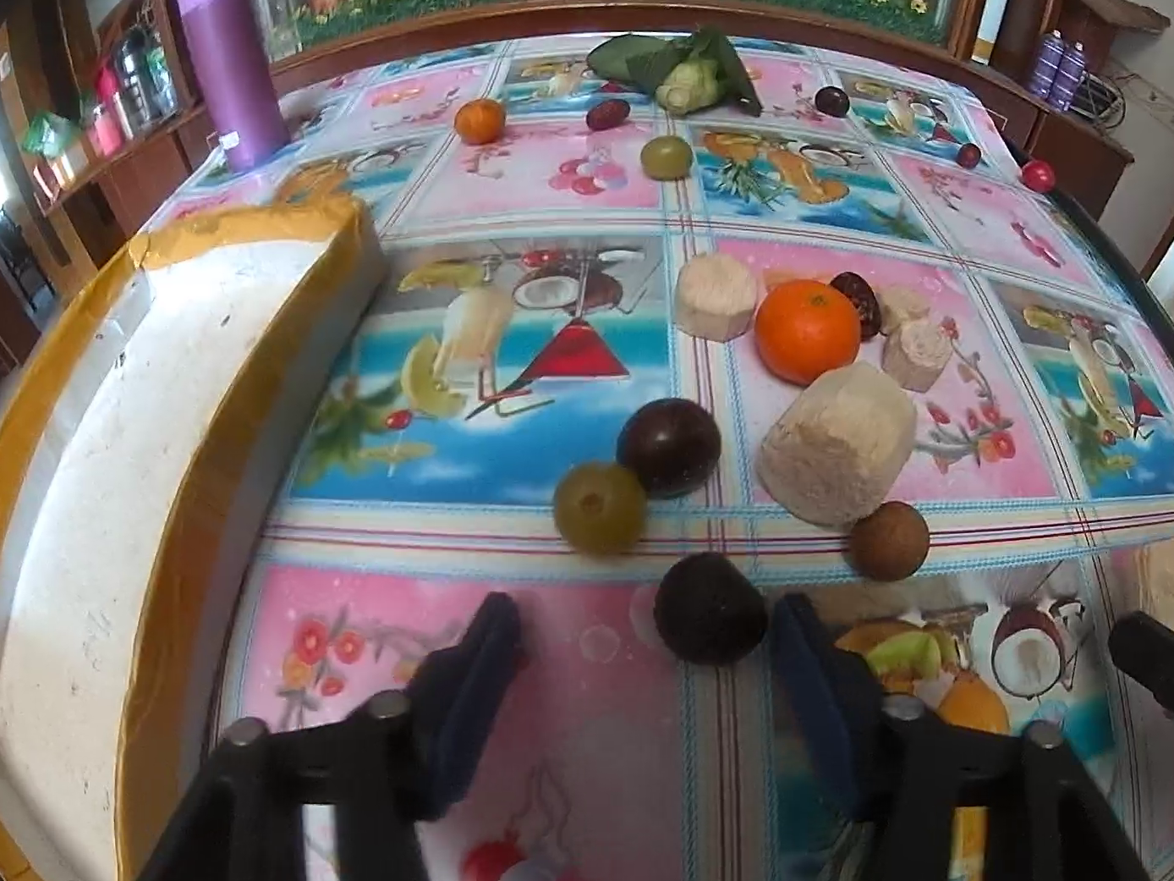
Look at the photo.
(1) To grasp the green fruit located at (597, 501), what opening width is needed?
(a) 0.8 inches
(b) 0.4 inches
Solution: a
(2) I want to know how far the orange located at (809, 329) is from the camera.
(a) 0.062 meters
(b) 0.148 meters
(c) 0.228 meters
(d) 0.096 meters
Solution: b
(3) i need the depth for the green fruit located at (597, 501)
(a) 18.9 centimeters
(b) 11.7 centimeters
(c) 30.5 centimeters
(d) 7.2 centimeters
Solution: b
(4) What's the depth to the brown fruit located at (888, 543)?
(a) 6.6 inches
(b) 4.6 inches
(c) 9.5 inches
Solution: b
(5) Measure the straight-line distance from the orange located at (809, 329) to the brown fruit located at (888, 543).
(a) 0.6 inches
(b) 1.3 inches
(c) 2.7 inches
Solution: c
